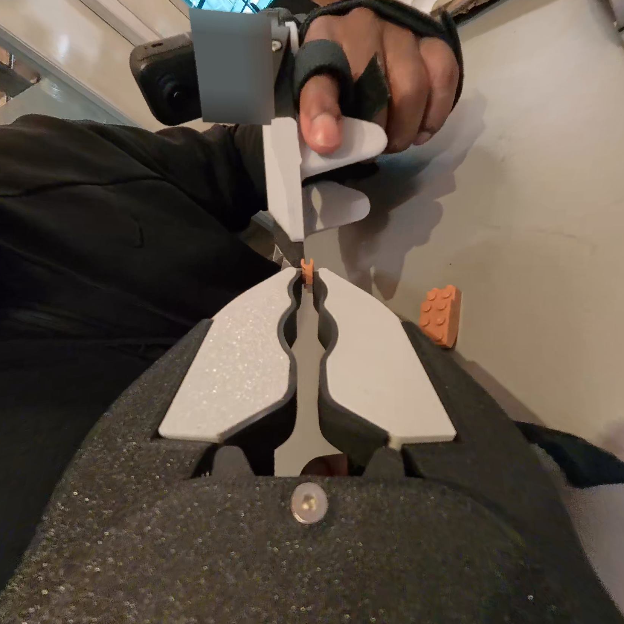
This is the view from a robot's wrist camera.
From where this photo was taken, how far away is the white table at x=553, y=245 in inches? Roughly is fine. Leave out the unit. Answer: 5
I'd like to know which is nearer the camera: the point at x=558, y=48 or the orange studded brick at x=440, y=315. Answer: orange studded brick at x=440, y=315
From this vantage point, how far off is the point at x=277, y=215 in inches? Roughly is fine. Leave out the unit. Answer: 6
Need depth of the point at x=406, y=314 from the camera. Use inches. Roughly is fine. Leave out the unit. Answer: 7
